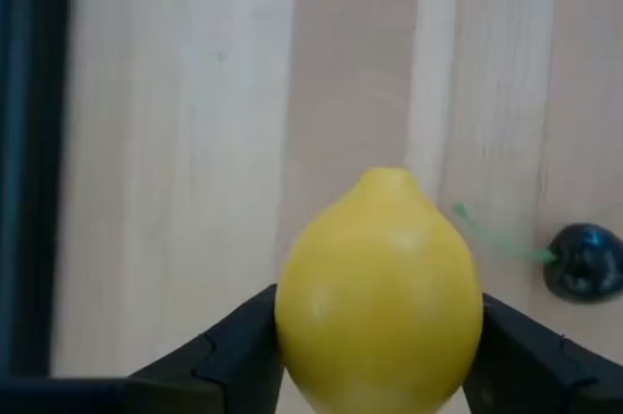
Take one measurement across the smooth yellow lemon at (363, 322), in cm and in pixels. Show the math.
Real size: about 4.3 cm
Endpoints: (293, 379), (464, 242)
Size in the image = sqrt((464 - 293)^2 + (379 - 242)^2) = 219 px
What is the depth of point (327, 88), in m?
0.156
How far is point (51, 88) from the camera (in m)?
0.171
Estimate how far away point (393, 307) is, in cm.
7.2
